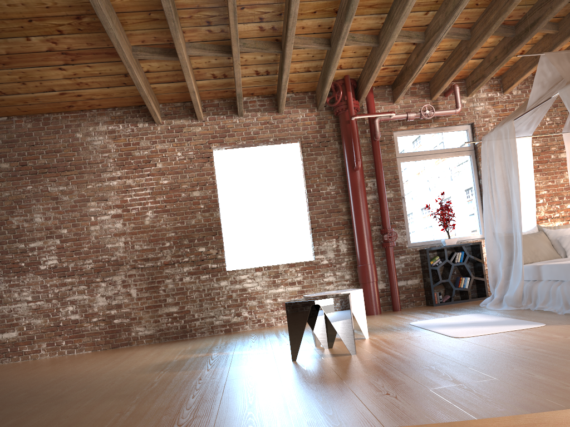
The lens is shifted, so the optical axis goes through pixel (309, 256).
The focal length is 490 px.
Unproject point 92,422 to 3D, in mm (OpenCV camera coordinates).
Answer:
(-1261, 972, 2857)

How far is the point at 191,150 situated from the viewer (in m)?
7.06

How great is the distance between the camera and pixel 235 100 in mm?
7160

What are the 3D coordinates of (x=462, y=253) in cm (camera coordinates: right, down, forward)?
(222, -3, 714)

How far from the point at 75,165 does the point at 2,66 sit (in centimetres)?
160

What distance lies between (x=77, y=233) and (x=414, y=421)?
6031mm

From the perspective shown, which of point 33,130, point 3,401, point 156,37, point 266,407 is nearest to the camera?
point 266,407

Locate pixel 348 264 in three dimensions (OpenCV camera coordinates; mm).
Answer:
(580, 133, 7242)

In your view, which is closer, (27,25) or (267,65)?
(27,25)

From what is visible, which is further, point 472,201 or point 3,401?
point 472,201

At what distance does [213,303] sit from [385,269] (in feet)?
8.39

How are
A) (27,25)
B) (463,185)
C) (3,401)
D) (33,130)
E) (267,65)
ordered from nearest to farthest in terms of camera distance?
(3,401)
(27,25)
(267,65)
(33,130)
(463,185)

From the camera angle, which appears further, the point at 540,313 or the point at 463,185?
the point at 463,185

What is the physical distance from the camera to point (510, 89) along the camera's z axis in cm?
748

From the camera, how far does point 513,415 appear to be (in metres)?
2.08

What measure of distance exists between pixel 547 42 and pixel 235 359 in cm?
568

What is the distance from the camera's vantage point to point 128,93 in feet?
21.5

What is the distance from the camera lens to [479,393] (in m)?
2.45

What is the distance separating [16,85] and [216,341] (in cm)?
397

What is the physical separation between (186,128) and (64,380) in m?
3.92

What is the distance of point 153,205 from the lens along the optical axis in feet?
22.8

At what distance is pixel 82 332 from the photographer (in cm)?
677

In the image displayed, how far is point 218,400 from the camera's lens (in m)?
3.02
